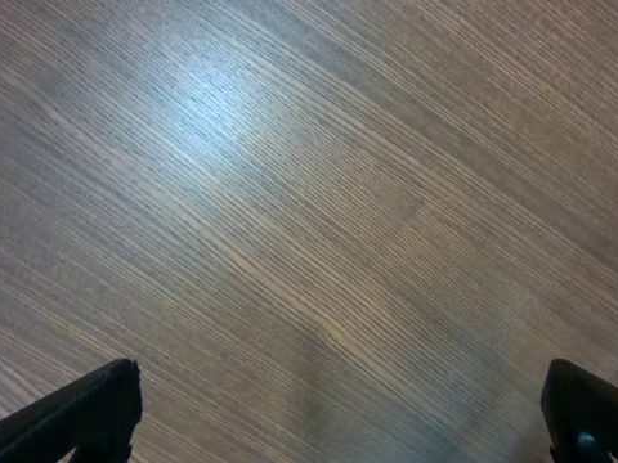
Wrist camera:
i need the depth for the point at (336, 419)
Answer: 249 millimetres
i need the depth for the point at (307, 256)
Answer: 245 millimetres
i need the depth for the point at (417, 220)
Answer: 243 millimetres
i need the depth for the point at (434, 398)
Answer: 247 millimetres
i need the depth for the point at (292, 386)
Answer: 249 millimetres
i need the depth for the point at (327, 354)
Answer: 248 millimetres
